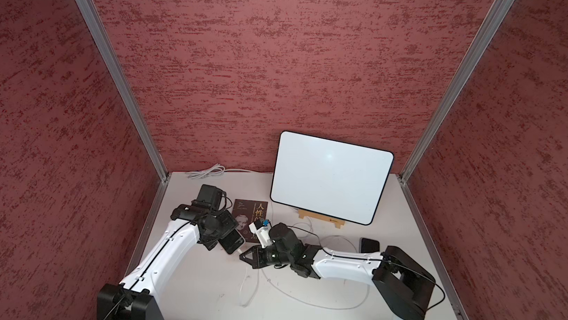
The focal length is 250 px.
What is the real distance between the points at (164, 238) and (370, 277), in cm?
42.6
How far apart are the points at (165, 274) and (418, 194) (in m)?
1.138
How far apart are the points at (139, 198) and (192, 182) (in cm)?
24.0
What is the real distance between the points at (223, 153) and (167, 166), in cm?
30.1
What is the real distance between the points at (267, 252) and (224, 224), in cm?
15.1
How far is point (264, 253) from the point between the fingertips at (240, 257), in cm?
11.2
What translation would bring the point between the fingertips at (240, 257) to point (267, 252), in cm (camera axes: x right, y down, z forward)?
8.9, -3.4, -7.4
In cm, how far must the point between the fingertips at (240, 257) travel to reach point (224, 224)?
13.9
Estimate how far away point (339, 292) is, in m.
0.882
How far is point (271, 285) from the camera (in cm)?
89.1
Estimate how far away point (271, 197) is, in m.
1.058
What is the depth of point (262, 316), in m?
0.823
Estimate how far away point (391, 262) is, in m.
0.536
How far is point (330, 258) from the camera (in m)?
0.605
